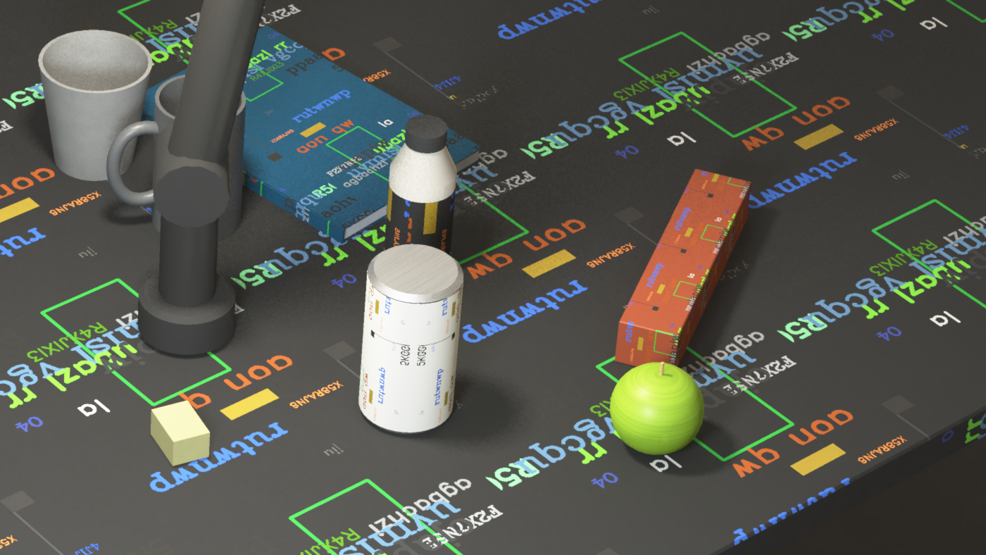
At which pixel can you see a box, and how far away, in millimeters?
[683,270], 2984 millimeters

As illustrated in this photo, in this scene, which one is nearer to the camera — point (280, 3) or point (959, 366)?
point (959, 366)

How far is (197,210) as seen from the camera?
112.12 inches

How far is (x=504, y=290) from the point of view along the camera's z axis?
3.010 m

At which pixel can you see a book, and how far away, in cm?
[321,137], 312.8 cm

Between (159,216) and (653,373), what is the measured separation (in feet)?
1.366

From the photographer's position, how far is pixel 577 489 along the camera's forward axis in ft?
9.295

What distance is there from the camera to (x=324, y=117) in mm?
3149

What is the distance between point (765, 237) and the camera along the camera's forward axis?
308.7 cm

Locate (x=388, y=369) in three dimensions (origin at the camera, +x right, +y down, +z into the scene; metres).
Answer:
(-0.072, 0.063, 2.833)

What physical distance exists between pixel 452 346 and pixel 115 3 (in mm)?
583

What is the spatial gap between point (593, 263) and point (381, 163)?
0.186 meters

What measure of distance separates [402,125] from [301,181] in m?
0.111

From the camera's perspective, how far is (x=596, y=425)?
2.892 m

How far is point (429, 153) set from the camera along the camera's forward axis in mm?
2951

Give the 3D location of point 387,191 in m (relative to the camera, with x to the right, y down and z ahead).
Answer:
(-0.079, -0.064, 3.077)

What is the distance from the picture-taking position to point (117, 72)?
3.098 meters

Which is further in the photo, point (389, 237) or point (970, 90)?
point (970, 90)

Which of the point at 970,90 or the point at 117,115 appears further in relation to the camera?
the point at 970,90
